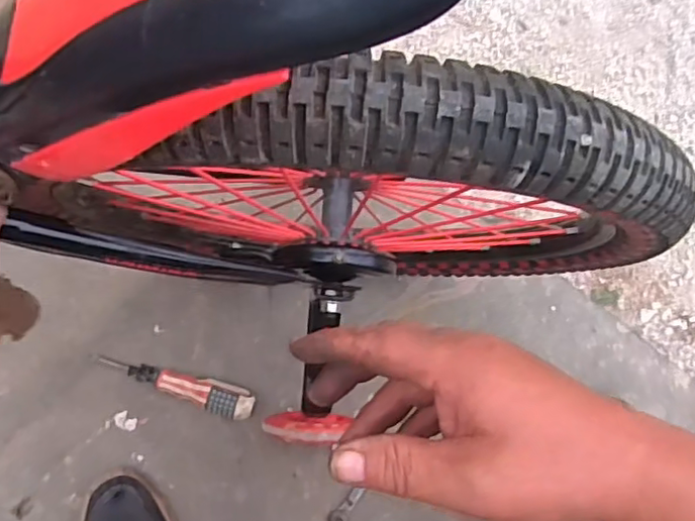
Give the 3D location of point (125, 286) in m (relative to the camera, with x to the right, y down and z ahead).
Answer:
(-0.256, 0.030, 0.720)

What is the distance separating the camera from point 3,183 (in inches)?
12.57

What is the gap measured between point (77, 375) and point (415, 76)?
60.6 cm

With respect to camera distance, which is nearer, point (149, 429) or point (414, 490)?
point (414, 490)

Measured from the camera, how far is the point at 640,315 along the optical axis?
795mm

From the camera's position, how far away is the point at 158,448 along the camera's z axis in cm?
70.7

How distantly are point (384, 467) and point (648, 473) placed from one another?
0.100 metres

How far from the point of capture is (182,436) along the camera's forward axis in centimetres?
71.5

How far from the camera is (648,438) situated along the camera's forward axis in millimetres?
241

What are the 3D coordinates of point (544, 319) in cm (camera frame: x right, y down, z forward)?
(24.8, 7.4, 78.2)

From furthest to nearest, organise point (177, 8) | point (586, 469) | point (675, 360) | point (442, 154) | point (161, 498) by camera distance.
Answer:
point (675, 360) > point (161, 498) > point (442, 154) > point (586, 469) > point (177, 8)

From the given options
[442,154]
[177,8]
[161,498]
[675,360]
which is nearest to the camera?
[177,8]

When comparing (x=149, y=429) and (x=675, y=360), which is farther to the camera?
(x=675, y=360)

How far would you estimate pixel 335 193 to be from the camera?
1.604ft

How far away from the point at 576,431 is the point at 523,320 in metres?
0.564

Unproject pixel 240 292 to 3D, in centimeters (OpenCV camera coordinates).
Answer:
(-12.5, 3.7, 73.2)

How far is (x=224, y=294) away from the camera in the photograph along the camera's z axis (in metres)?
0.728

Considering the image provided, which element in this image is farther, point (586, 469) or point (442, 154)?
point (442, 154)

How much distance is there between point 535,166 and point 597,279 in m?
0.585

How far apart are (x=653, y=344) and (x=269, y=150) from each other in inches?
27.05

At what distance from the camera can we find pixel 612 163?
11.23 inches

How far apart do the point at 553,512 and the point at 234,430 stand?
54.5 cm

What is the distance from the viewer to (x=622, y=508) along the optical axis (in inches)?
9.04
